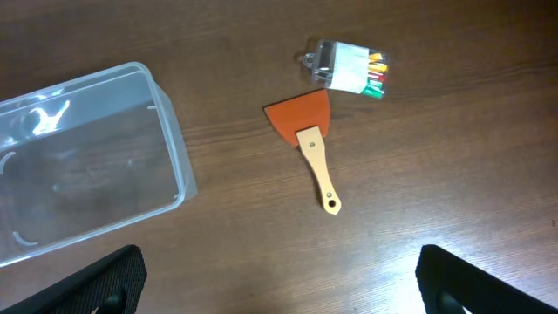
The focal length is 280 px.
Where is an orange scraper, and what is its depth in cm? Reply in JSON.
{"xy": [299, 114], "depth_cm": 42.7}
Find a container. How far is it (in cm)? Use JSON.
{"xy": [96, 169], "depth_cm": 42.8}
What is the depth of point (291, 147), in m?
0.430
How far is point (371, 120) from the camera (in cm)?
43.4
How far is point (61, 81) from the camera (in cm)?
44.4
